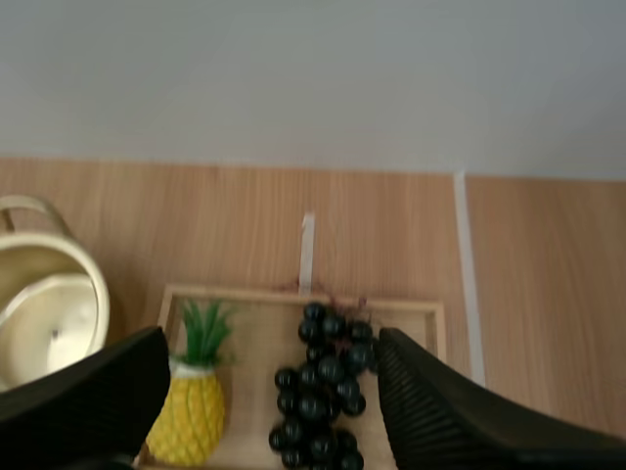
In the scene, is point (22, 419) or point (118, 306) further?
point (118, 306)

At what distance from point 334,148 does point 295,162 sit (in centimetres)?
5.1

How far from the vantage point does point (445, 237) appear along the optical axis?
1.304 ft

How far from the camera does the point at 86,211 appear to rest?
41.5cm

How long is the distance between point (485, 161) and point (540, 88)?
0.108 metres

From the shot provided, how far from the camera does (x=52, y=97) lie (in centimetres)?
34.2

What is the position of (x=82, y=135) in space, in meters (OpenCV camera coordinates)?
(-0.246, -0.109, 0.396)

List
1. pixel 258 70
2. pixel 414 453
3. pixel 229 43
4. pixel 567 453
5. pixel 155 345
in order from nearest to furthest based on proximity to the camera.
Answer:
pixel 567 453, pixel 414 453, pixel 155 345, pixel 229 43, pixel 258 70

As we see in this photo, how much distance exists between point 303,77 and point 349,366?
9.14 inches

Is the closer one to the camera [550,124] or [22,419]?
[22,419]

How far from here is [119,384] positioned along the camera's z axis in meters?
0.088

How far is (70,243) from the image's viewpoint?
1.055 ft

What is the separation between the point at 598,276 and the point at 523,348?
11.2 cm

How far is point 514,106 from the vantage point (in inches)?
12.56

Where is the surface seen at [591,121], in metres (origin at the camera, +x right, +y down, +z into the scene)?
(0.243, -0.103, 0.331)

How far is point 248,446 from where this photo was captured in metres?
0.323

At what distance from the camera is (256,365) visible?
0.347 m

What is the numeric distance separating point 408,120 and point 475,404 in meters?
0.314

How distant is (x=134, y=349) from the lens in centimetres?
9.6

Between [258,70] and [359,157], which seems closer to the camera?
[258,70]

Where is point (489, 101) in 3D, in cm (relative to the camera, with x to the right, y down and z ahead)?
(14.6, -11.5, 31.5)

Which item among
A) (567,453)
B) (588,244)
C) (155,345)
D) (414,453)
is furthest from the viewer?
(588,244)

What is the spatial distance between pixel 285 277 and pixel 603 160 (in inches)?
13.65
